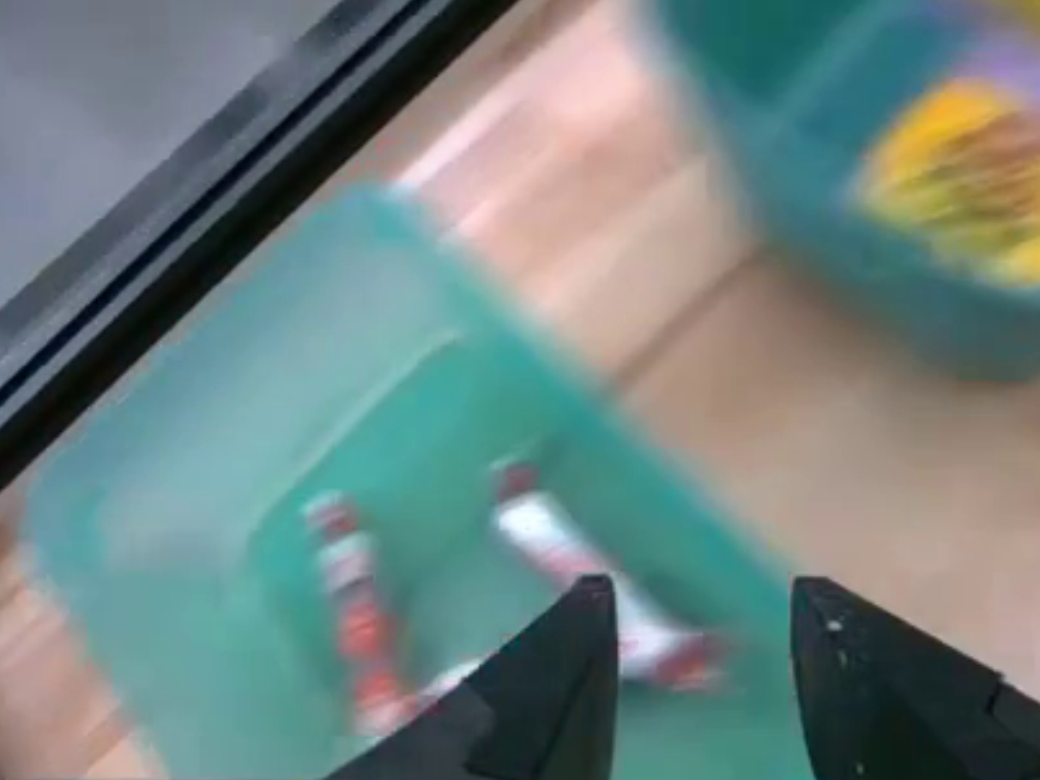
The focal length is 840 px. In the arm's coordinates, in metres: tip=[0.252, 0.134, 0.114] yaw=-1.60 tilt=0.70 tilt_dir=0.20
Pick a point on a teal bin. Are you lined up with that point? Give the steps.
Teal bin: at (804, 68)
Spot straight below the gripper: (757, 682)
Offset right in the picture ≈ 0.025 m
Offset up in the picture ≈ 0.182 m
Picture right, in the arm's axes = (cos(yaw), sin(yaw)) = (cos(-1.60), sin(-1.60)) = (-0.029, -1.000)
Picture up, in the arm's axes = (-sin(yaw), cos(yaw)) = (1.000, -0.029)
Move = offset right × picture right + offset up × picture up = 0.025 × (-0.029, -1.000) + 0.182 × (1.000, -0.029) = (0.181, -0.030) m
Target = tip + move = (0.252, 0.134) + (0.181, -0.030) = (0.433, 0.104) m
Length of the move = √(0.181² + (-0.030)²) = 0.183 m
Lined up (within 0.02 m)? 0.183 ≥ 0.02, so no
